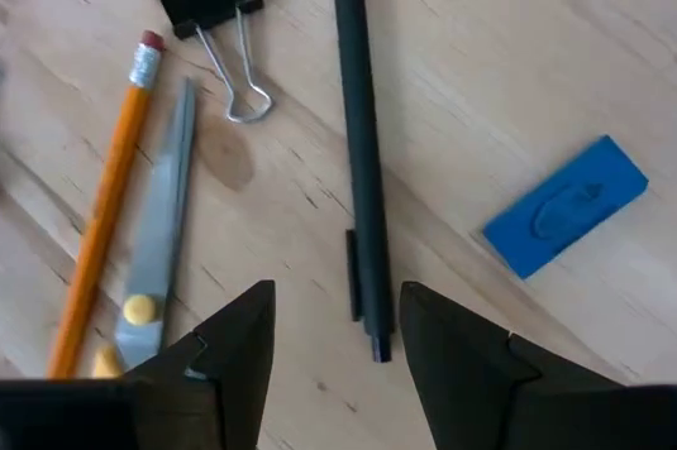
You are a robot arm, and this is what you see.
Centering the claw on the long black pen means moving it 0.3 in right and 0.1 in up.
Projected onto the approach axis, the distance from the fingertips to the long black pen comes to 0.8 in.
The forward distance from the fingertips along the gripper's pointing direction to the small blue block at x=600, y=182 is 0.9 in.
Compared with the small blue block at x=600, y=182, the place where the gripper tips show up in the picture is lower.
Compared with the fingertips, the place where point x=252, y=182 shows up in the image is higher.
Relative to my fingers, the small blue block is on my right.
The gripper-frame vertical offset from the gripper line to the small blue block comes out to 1.1 in up.
